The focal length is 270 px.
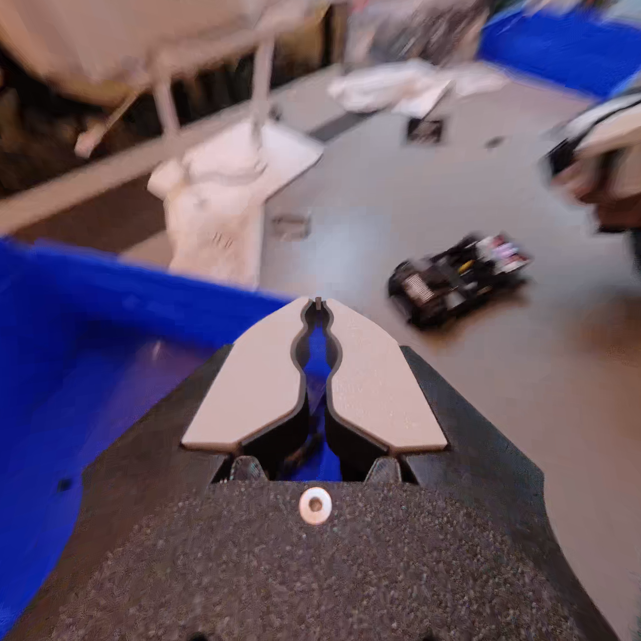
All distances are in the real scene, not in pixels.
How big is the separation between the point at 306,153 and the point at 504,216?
11.94 inches

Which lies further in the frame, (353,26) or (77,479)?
(353,26)

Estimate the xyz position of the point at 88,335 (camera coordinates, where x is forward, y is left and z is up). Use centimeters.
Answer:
(27.3, 23.6, -1.5)

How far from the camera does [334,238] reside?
342 mm

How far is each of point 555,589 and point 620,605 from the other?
26.5 cm

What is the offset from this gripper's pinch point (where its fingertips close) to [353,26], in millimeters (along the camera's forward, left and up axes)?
(342, -60, 520)

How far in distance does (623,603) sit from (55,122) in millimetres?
2772

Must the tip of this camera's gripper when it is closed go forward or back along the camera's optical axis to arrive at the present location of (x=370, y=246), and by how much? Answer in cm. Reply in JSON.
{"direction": "forward", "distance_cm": 19.3}

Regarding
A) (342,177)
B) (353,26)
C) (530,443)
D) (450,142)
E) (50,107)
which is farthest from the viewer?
(50,107)

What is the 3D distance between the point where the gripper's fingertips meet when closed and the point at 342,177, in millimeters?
330

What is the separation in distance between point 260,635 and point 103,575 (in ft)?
0.083

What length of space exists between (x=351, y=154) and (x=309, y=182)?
95 millimetres

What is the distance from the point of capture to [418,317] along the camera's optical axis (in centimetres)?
27.2

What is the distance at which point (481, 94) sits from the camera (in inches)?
20.61

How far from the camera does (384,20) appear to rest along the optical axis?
48.3 centimetres

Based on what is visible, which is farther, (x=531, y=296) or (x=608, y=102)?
(x=531, y=296)

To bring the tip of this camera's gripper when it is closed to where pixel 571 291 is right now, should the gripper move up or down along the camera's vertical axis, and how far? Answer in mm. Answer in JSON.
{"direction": "up", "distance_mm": 23}

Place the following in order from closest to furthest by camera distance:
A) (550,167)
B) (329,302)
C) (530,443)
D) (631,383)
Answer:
(329,302) < (550,167) < (530,443) < (631,383)

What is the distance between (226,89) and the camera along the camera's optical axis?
192.3 centimetres

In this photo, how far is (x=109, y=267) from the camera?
0.195 metres

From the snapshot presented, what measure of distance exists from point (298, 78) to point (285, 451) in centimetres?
277.8

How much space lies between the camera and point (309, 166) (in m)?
0.411

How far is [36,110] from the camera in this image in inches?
63.53

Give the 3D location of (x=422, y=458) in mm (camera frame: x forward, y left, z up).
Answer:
(61, -23, -31)

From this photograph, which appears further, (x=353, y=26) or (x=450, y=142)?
(x=353, y=26)

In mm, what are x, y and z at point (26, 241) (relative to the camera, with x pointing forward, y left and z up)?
(337, 369, 99)

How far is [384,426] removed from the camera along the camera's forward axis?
0.222 ft
